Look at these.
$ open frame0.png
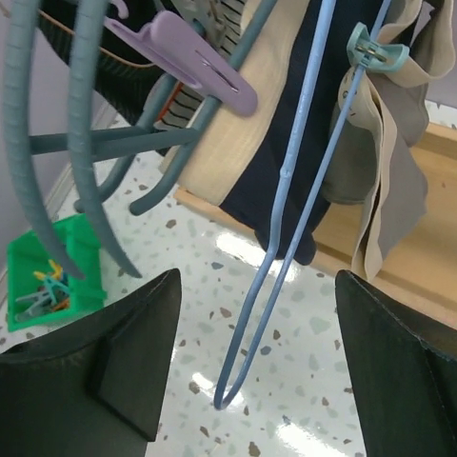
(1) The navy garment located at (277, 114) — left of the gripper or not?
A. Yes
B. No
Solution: B
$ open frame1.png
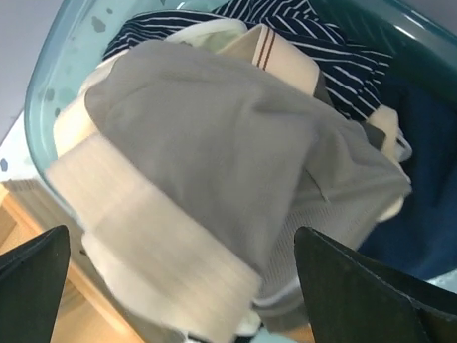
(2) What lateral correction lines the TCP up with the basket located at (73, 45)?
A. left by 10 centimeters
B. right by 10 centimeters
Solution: A
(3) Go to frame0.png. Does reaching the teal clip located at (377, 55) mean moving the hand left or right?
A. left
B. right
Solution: B
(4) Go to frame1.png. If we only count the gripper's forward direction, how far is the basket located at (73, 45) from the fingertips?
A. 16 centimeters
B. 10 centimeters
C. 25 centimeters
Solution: C
